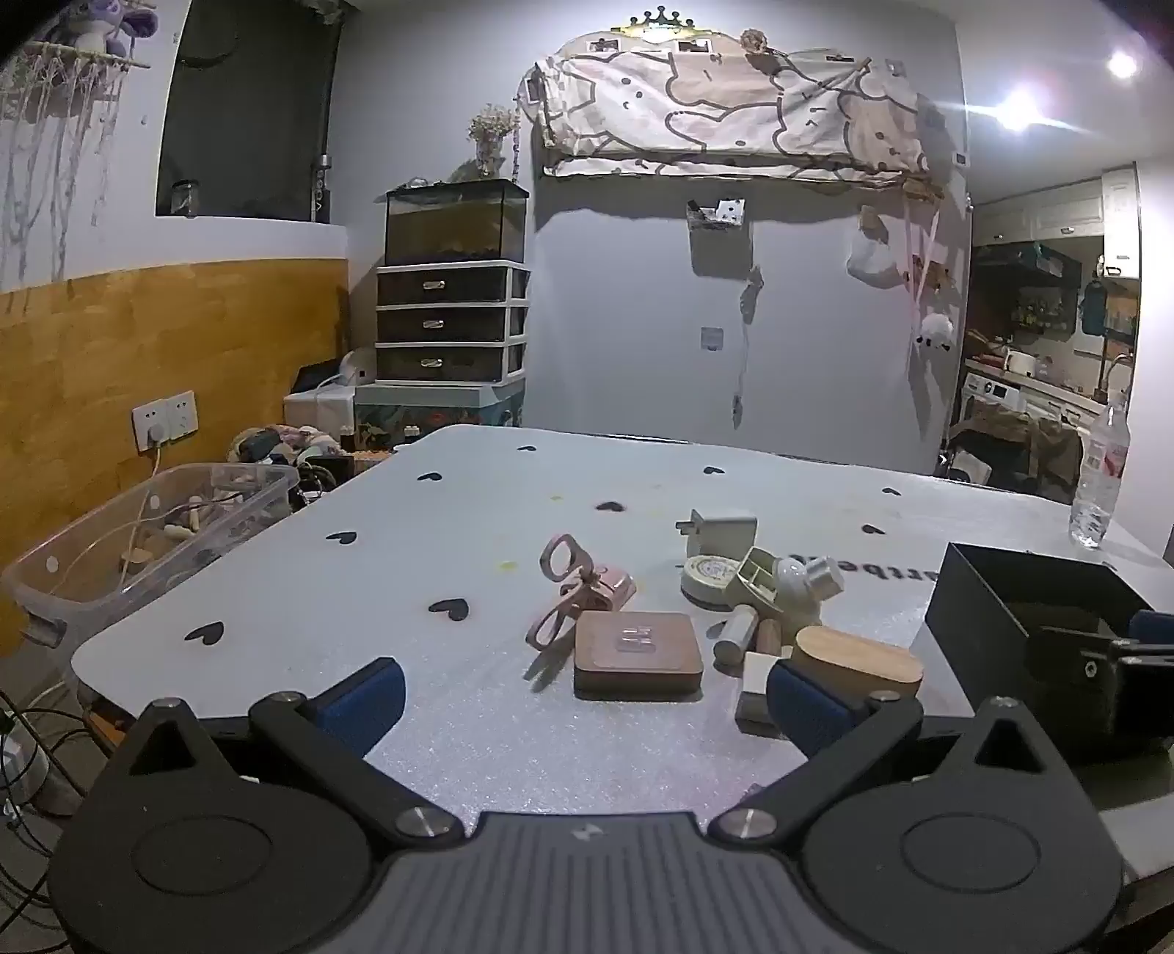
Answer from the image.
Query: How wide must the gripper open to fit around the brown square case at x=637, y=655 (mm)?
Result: About 76 millimetres across.
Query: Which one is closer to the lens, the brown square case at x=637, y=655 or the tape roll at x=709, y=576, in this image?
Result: The brown square case is closest.
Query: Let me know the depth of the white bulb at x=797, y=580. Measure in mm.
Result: Around 361 millimetres.
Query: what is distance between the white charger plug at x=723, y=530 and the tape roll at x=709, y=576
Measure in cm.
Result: They're about 5.4 centimetres apart.
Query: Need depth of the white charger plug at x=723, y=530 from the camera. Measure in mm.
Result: Approximately 441 millimetres.
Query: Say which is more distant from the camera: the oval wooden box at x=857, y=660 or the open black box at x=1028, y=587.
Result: That's the open black box.
